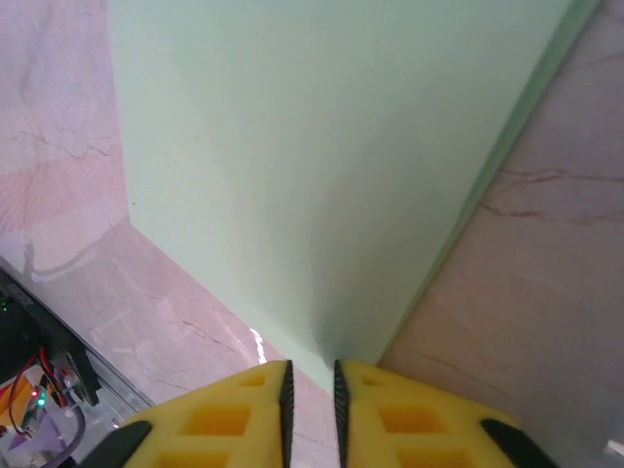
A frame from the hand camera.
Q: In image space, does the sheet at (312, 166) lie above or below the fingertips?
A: above
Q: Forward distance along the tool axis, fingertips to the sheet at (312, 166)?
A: approx. 0.5 cm
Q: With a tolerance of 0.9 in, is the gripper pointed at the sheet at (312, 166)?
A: no
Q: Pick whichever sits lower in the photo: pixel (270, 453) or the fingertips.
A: pixel (270, 453)
